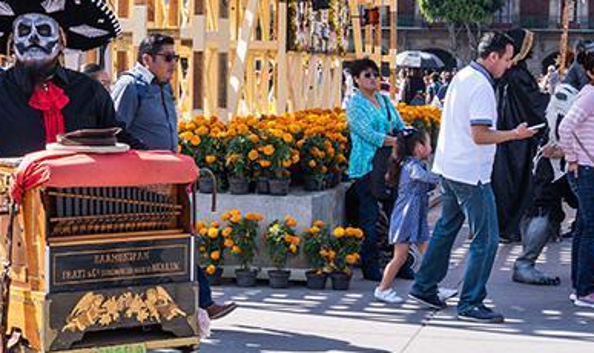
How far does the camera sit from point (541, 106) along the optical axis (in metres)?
12.9

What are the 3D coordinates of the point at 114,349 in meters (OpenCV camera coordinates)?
(-0.65, 0.61, 5.63)

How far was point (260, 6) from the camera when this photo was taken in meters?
19.6

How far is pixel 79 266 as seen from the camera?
5.58m

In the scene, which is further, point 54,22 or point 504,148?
point 504,148

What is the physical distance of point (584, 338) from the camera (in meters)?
9.65

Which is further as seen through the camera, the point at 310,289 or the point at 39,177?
the point at 310,289

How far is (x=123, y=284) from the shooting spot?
18.6ft

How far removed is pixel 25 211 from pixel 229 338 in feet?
12.5

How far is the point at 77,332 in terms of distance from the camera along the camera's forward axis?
5.56 metres

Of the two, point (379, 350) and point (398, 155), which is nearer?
point (379, 350)

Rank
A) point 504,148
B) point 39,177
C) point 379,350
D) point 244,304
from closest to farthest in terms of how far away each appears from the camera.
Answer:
point 39,177 → point 379,350 → point 244,304 → point 504,148

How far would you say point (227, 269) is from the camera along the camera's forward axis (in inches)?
465

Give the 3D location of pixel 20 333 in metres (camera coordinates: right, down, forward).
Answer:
(-1.00, 0.57, 5.76)

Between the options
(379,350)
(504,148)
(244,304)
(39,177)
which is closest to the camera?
(39,177)

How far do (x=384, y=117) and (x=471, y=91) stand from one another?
2.15 m

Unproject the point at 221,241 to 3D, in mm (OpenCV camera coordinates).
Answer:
(-550, 477, 11649)

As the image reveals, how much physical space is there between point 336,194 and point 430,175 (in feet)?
5.72

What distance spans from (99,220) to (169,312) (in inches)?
17.1

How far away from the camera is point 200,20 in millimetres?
13761

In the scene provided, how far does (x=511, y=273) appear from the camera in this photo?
1276 cm

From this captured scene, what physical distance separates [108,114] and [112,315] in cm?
101

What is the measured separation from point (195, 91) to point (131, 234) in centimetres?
872
